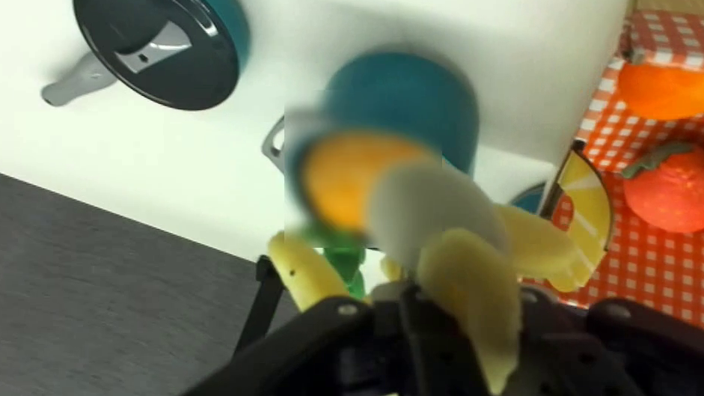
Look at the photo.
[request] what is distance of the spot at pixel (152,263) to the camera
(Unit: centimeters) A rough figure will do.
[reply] Roughly 109 centimeters.
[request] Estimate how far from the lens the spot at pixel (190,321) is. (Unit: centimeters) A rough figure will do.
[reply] Around 105 centimeters.
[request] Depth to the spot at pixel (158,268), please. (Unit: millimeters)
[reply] Its depth is about 1093 millimeters.
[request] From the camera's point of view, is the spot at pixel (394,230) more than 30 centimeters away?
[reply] no
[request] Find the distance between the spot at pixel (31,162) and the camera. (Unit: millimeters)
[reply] I'd say 564 millimeters.
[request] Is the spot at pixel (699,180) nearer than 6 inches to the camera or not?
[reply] no
